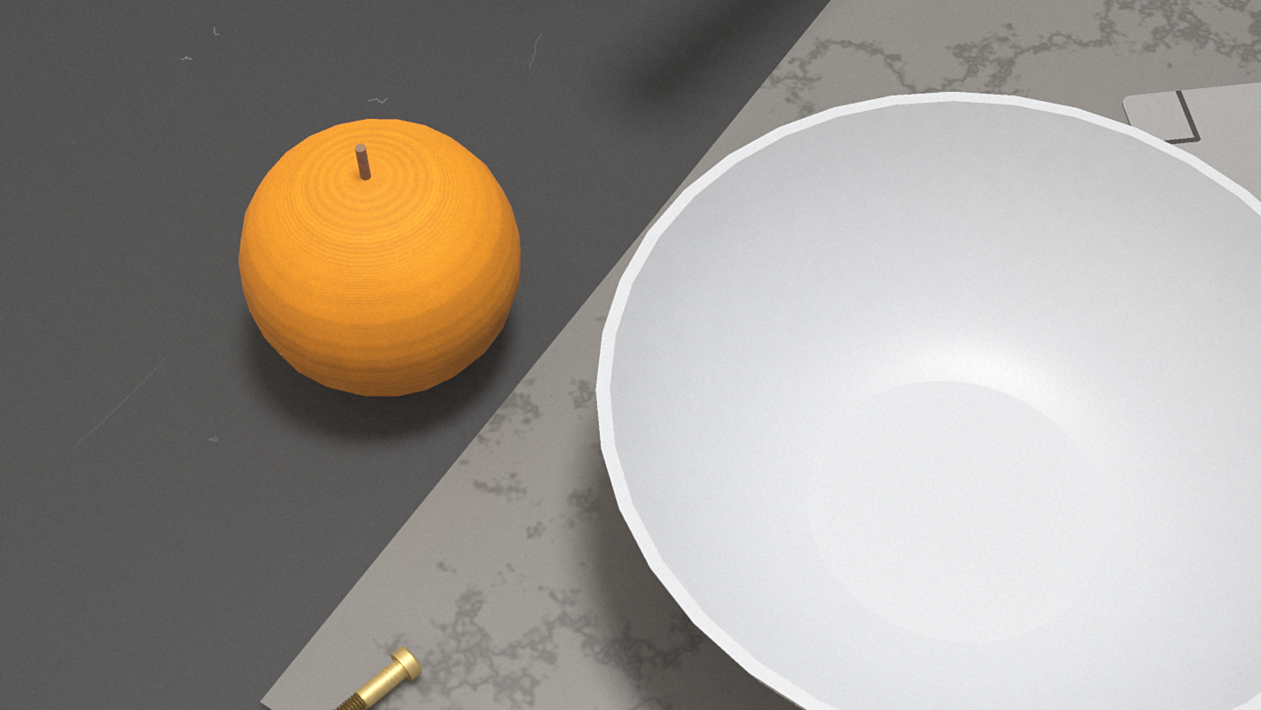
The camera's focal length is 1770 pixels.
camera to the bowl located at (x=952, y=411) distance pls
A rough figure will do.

44 centimeters

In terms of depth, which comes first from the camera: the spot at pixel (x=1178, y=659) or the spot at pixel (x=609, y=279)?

The spot at pixel (x=1178, y=659)

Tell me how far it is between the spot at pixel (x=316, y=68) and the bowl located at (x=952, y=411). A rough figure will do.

21 centimeters

